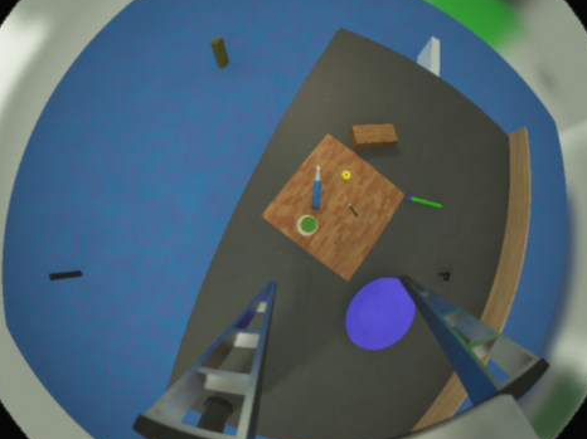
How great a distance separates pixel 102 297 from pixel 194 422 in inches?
54.35

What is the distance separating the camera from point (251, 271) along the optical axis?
1.643 ft

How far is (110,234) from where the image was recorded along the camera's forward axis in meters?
1.310

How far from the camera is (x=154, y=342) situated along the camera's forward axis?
4.100 feet

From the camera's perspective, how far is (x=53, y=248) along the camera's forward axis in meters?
1.254

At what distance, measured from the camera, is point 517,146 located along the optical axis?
0.531 meters

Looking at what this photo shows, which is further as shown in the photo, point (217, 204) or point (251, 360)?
point (217, 204)

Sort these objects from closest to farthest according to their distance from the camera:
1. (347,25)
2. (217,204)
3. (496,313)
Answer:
(496,313), (217,204), (347,25)

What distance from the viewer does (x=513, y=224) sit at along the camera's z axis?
0.505m

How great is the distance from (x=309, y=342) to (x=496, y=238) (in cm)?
74.1

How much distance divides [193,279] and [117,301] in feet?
2.648

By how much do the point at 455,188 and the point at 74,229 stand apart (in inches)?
106.35

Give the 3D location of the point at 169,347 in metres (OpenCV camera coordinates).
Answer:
(-0.943, 0.989, 1.254)

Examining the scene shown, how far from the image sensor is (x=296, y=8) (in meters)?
1.589

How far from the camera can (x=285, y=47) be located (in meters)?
1.512

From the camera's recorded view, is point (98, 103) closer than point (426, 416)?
No

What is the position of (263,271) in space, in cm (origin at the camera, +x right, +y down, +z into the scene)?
(-7.0, 12.3, 50.2)
